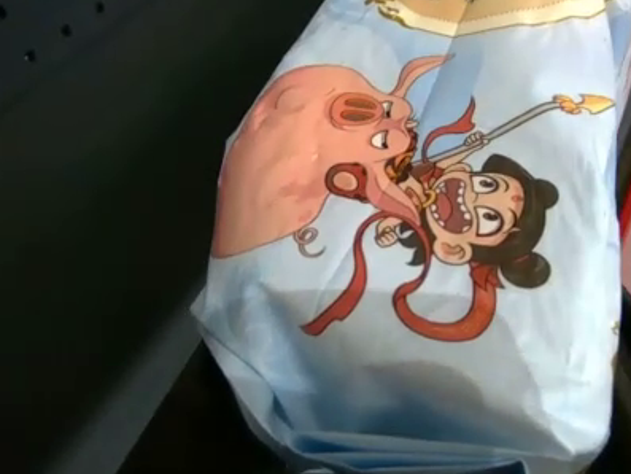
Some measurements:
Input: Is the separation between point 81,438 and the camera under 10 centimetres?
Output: nope
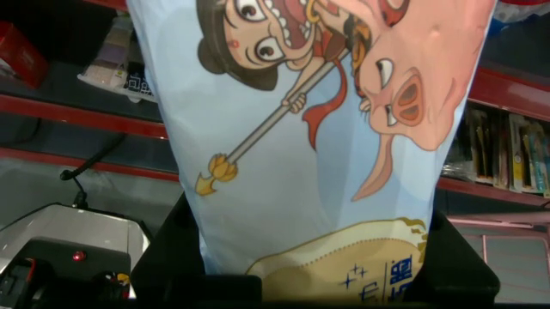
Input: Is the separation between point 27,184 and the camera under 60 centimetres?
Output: nope
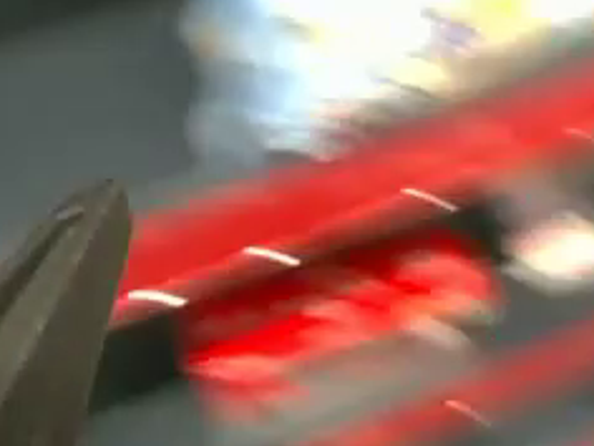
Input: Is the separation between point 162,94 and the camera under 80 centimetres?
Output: yep
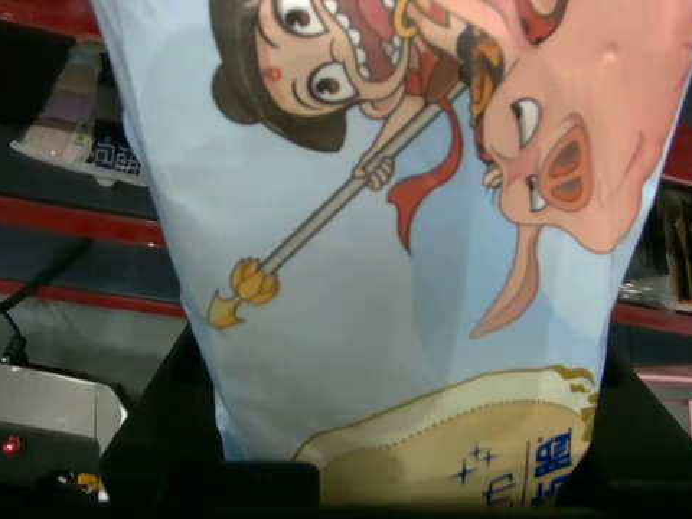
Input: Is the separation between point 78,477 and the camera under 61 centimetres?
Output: nope
